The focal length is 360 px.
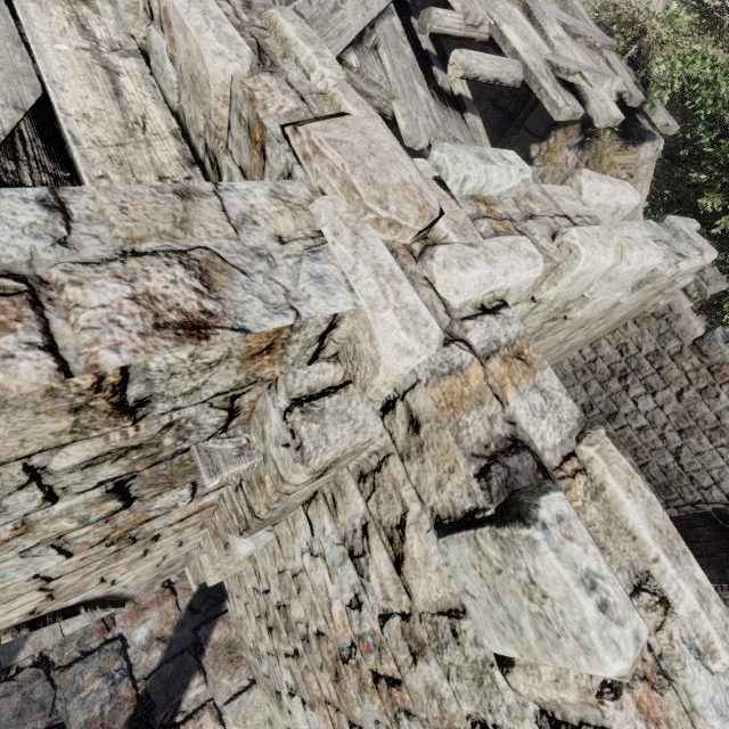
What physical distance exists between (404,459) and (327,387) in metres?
0.39

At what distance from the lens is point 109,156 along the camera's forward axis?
6.11ft

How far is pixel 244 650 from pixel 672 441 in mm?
10210

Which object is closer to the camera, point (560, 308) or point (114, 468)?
point (114, 468)

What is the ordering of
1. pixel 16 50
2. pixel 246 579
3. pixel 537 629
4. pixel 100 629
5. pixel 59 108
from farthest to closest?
pixel 100 629
pixel 246 579
pixel 16 50
pixel 59 108
pixel 537 629

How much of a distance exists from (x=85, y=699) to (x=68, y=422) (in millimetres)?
6934

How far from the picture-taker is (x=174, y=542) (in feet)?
9.94

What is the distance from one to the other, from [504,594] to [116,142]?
2.63 metres

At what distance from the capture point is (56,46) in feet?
6.63

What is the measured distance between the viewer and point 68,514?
4.55ft

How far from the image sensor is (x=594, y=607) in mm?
844

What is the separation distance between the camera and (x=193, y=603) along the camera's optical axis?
6.04 meters

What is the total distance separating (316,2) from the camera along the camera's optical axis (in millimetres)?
3848

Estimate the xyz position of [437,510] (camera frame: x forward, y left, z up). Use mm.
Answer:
(1243, -251, -499)

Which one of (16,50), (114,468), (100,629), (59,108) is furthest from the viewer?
(100,629)

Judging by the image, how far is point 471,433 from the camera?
113cm

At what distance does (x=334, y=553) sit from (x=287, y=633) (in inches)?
76.4

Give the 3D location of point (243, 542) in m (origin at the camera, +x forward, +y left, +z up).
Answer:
(2.34, 0.78, -1.15)

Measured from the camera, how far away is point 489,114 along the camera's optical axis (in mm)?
10102

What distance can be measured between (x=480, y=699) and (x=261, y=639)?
3982 millimetres

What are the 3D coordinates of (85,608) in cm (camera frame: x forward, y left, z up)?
(340, 260, -228)

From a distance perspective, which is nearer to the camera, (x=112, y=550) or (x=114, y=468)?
(x=114, y=468)

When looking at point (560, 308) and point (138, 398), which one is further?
point (560, 308)
